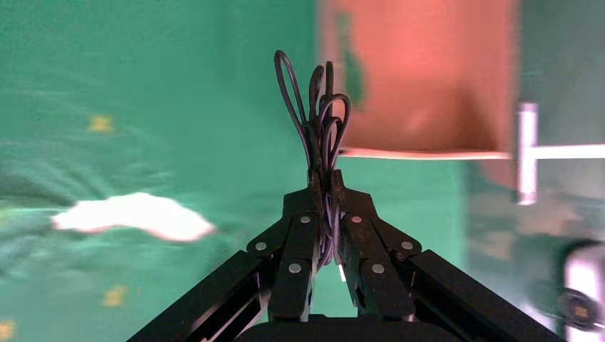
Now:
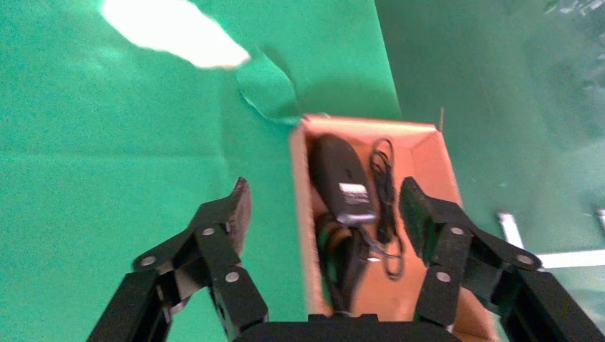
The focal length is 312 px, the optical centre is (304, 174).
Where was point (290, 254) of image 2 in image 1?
[308, 26]
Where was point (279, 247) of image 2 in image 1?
[297, 16]
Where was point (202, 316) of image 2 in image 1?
[209, 71]
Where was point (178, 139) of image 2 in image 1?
out of view
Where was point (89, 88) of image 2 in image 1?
out of view
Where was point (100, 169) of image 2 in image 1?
out of view
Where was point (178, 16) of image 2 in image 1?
out of view
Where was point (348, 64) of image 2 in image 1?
out of view
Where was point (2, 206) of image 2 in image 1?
out of view
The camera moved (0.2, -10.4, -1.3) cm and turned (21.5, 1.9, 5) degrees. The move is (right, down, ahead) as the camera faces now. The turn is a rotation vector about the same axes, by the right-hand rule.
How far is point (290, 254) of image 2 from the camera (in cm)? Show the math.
In image 1: (308, 26)
Lens distortion: small
Corrected for the turn = (308, 26) rotated by (-21.5, -1.9, -5) degrees = (291, 153)
Disparity in y = 153 - 254 = -101 px
Pixels from centre = 153 - 174 = -21 px
Depth = (focal length * move down - pixels from centre * move ahead) / disparity = (312 * (-10.4) - (-21) * (-1.3)) / (-101) = (-3244.8 - 27.3) / (-101) = -3272.1 / (-101) = 32.4 cm
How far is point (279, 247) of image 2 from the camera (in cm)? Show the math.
In image 1: (297, 16)
Lens distortion: small
Corrected for the turn = (297, 16) rotated by (-21.5, -1.9, -5) degrees = (280, 146)
Disparity in y = 146 - 247 = -101 px
Pixels from centre = 146 - 174 = -28 px
Depth = (focal length * move down - pixels from centre * move ahead) / disparity = (312 * (-10.4) - (-28) * (-1.3)) / (-101) = (-3244.8 - 36.4) / (-101) = -3281.2 / (-101) = 32.5 cm
